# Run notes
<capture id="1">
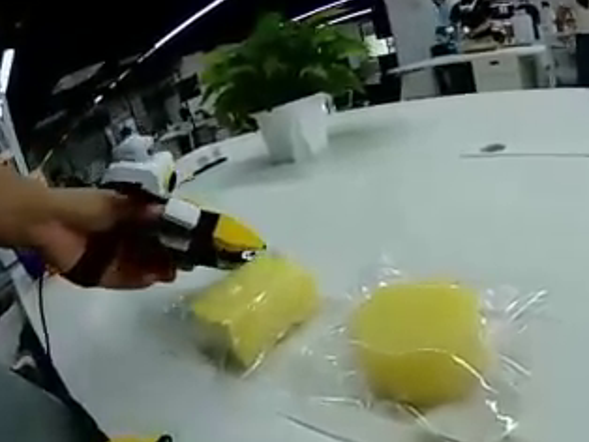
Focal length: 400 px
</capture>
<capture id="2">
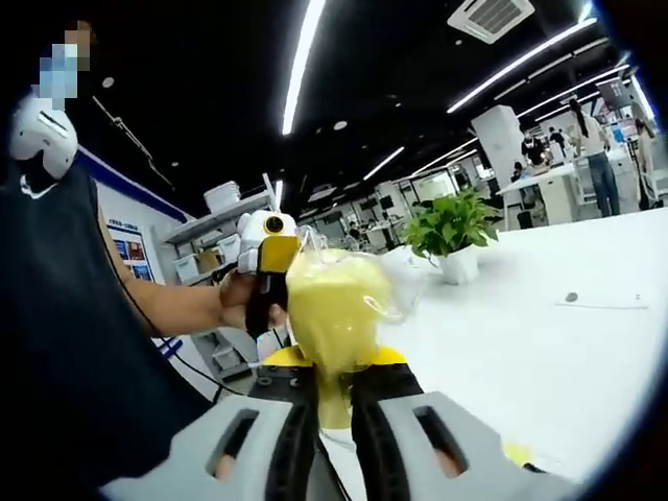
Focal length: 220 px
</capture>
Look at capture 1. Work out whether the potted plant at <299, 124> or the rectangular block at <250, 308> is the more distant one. the potted plant
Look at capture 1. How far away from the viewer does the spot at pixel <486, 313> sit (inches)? approximately 9.5 in
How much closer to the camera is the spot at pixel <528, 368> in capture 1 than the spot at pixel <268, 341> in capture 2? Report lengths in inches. 41.5 in
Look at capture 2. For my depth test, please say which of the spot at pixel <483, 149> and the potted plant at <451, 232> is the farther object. the spot at pixel <483, 149>
